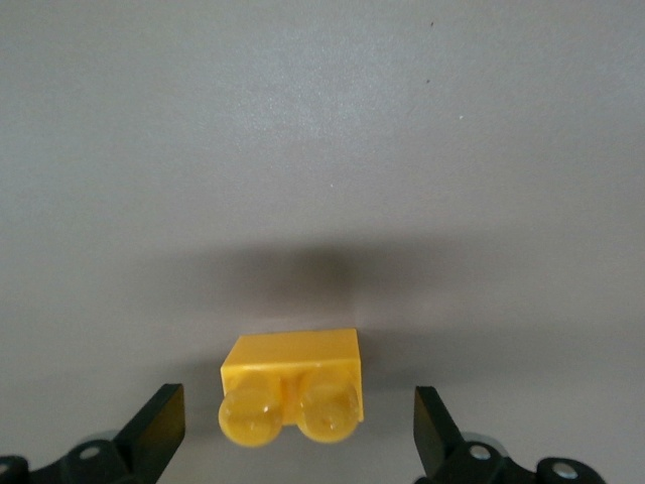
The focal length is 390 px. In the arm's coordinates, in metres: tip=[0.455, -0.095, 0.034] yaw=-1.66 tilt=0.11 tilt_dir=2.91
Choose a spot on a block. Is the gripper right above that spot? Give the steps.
Block: pixel (292, 387)
Going straight down, the gripper lands at: (301, 394)
Offset right in the picture ≈ -0.004 m
Offset up in the picture ≈ 0.000 m
Picture right, in the arm's axes = (cos(yaw), sin(yaw)) = (cos(-1.66), sin(-1.66)) = (-0.089, -0.996)
Picture up, in the arm's axes = (-sin(yaw), cos(yaw)) = (0.996, -0.089)
Move = offset right × picture right + offset up × picture up = -0.004 × (-0.089, -0.996) + 0.000 × (0.996, -0.089) = (0.000, 0.004) m
Goal = tip + move = (0.455, -0.095) + (0.000, 0.004) = (0.455, -0.091) m
Distance to move = √(0.000² + 0.004²) = 0.004 m
Lined up (within 0.02 m)? 0.004 < 0.02, so yes
